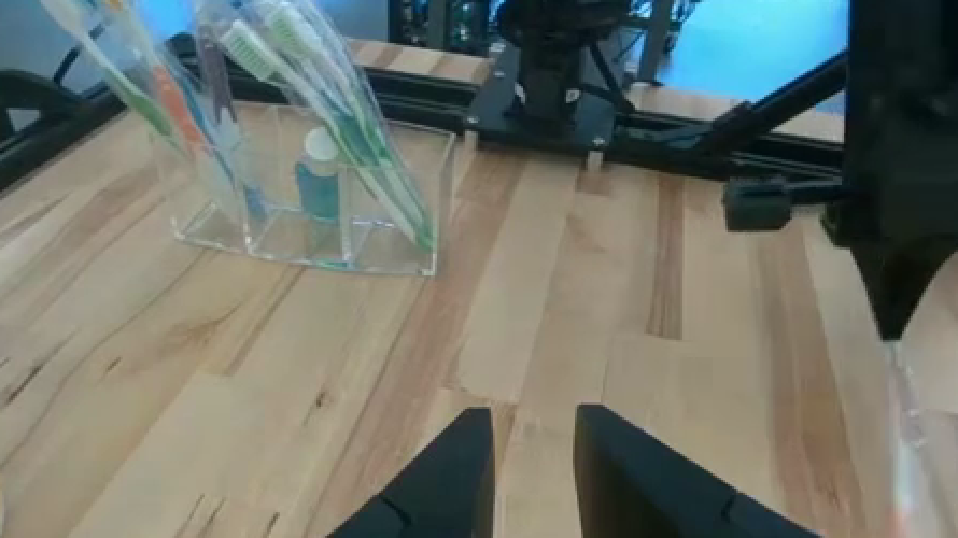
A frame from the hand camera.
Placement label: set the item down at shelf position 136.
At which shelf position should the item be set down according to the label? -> Shelf position 136.
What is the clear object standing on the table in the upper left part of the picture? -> It is a transparent plastic organizer with several compartments.
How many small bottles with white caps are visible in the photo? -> One bottle.
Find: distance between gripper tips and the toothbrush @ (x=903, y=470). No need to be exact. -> Distance is 34 cm.
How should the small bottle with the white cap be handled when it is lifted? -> It should be gripped gently around its body and kept upright so that any contents do not spill.
